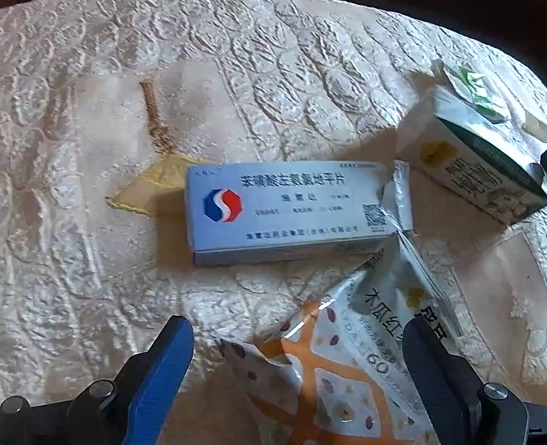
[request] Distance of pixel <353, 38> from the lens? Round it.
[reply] Estimated at 27 cm.
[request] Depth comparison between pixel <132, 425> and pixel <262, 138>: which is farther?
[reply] The farther one is pixel <262, 138>.
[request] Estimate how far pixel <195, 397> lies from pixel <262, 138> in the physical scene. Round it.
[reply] Somewhere around 15 cm.
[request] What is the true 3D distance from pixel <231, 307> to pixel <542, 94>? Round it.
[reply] Best guess: 49 cm.
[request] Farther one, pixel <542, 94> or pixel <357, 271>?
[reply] Pixel <542, 94>, it's more distant.
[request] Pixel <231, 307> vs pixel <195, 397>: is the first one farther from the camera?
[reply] yep
